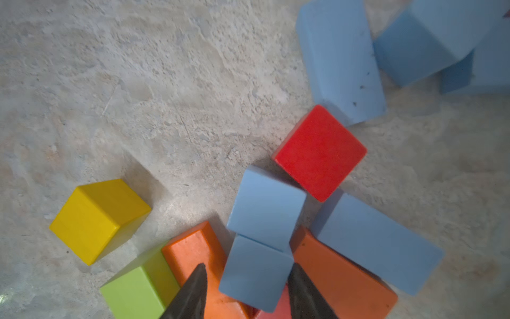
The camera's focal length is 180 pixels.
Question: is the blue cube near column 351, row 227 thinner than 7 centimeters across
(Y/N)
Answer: Y

